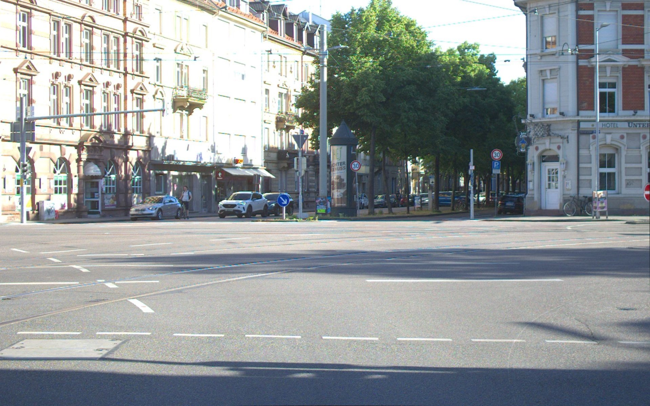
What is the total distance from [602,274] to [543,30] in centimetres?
4283

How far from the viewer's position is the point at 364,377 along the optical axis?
8856 millimetres

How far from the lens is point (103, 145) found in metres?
68.6

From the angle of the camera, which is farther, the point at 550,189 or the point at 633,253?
the point at 550,189

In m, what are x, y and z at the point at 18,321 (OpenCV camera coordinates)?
(-3.13, 1.25, 11.93)

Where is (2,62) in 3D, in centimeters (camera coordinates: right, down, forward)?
(-1601, -681, 5803)

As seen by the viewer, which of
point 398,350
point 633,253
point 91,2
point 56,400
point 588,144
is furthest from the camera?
point 91,2

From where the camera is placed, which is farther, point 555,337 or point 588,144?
point 588,144

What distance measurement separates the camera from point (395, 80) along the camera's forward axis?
218ft

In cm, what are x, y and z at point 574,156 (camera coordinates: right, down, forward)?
(1255, -212, 5788)

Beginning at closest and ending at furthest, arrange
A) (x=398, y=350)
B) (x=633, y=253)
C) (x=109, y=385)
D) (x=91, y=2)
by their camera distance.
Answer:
(x=109, y=385) → (x=398, y=350) → (x=633, y=253) → (x=91, y=2)

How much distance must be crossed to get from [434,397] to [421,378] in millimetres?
807

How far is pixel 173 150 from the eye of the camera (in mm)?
78375

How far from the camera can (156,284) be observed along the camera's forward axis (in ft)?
52.9

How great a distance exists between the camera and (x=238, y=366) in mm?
9229

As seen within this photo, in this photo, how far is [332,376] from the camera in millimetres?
8906

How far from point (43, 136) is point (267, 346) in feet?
165

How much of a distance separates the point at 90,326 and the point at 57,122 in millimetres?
53795

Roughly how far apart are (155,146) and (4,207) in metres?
18.0

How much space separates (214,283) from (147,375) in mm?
7476

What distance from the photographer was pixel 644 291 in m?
15.8

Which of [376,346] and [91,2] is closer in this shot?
[376,346]

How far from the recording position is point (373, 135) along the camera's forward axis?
74832 millimetres
